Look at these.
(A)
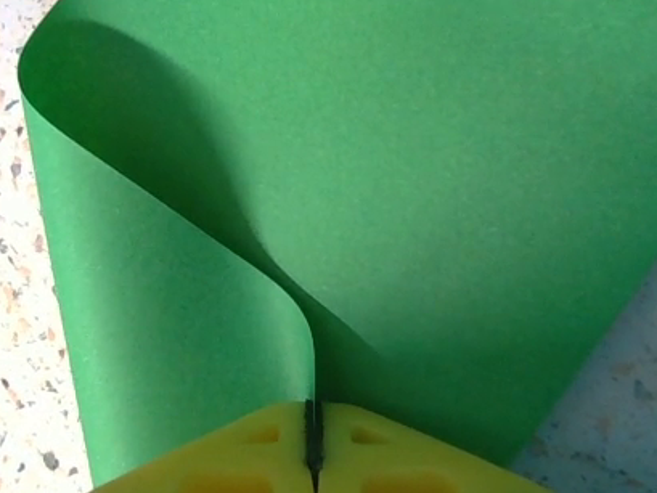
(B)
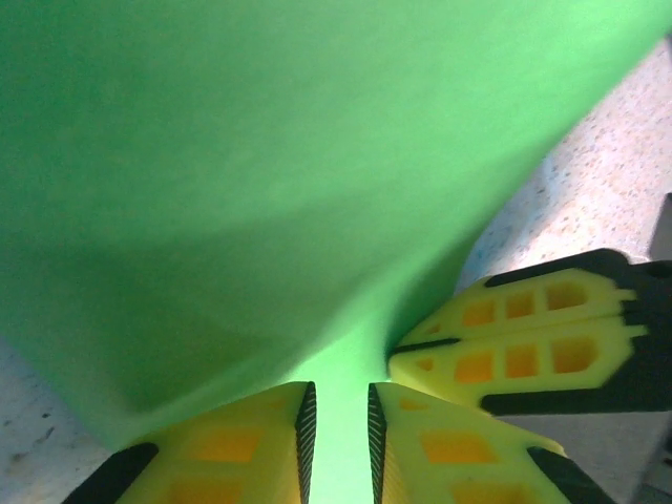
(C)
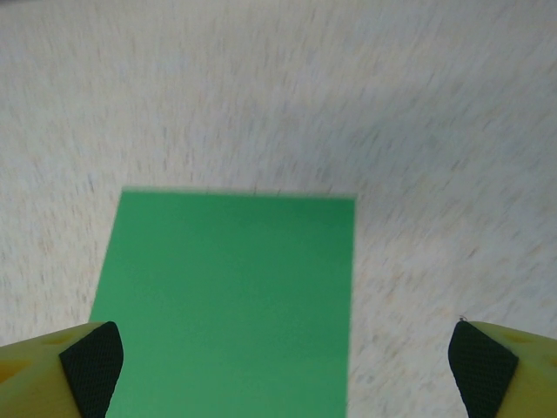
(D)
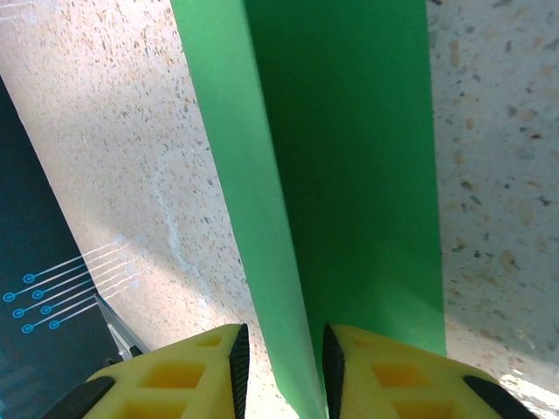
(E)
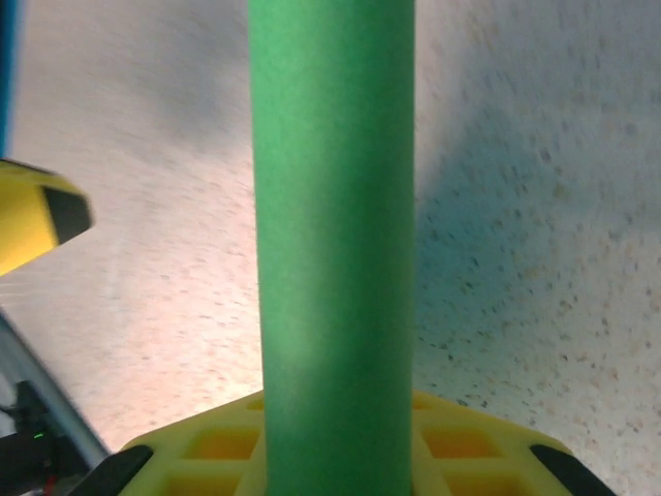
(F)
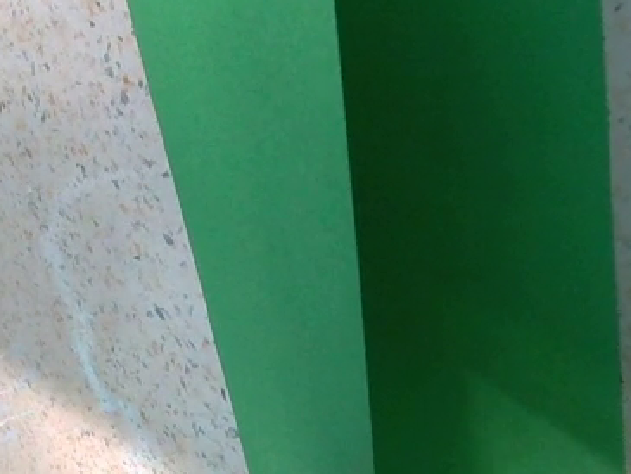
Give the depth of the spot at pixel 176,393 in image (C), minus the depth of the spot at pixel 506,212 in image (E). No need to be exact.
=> 60 mm.
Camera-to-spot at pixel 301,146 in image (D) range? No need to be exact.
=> Around 77 mm.
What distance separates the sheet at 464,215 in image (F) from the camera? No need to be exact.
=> Around 84 mm.
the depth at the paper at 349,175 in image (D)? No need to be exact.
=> Around 81 mm.
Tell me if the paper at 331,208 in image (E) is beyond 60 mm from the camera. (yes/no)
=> No.
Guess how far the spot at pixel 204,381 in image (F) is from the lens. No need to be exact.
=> Around 178 mm.
